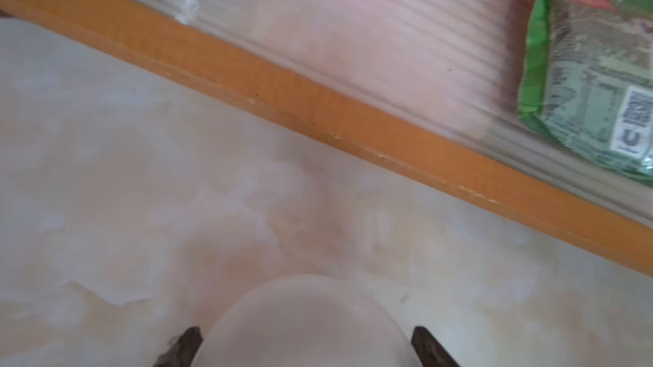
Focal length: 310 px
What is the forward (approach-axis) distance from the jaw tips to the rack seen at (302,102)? The rack seen at (302,102): 5.9 centimeters.
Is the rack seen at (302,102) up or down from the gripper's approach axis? Move the gripper up.
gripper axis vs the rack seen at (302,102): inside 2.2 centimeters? no
